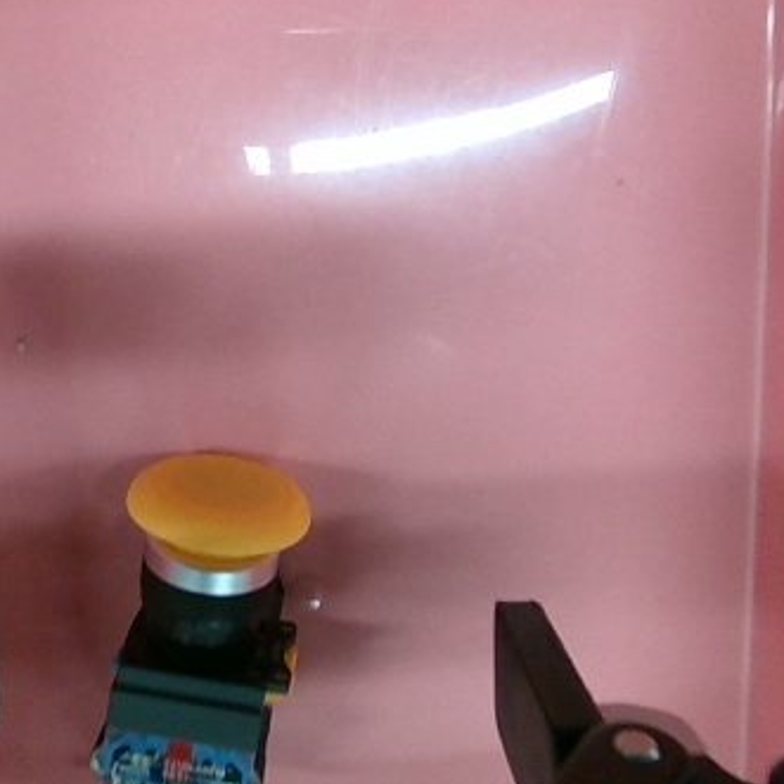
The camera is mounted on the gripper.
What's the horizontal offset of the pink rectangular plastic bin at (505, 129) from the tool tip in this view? I'd say 2.2 in to the right.
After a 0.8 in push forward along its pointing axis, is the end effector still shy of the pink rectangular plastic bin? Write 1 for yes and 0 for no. 1
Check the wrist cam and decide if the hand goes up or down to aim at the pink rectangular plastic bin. Up, in the image.
